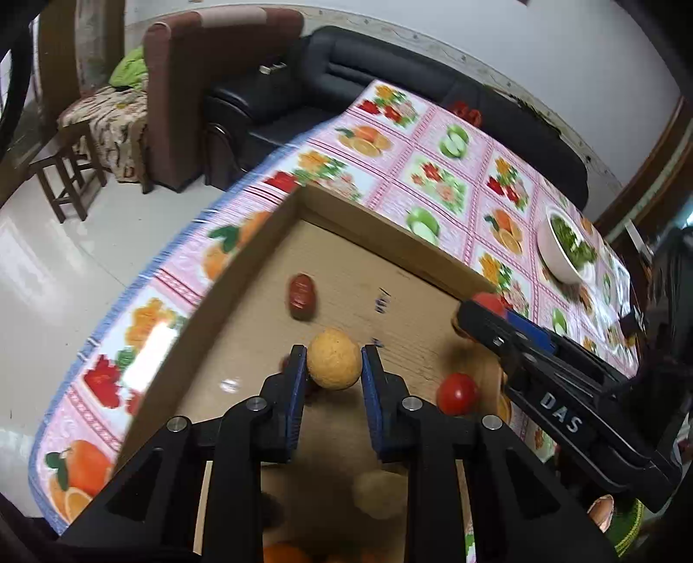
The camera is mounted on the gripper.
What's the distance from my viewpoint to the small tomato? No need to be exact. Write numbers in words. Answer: six inches
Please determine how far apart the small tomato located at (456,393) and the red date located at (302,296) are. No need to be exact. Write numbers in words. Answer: five inches
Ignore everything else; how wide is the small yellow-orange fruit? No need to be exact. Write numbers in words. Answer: one inch
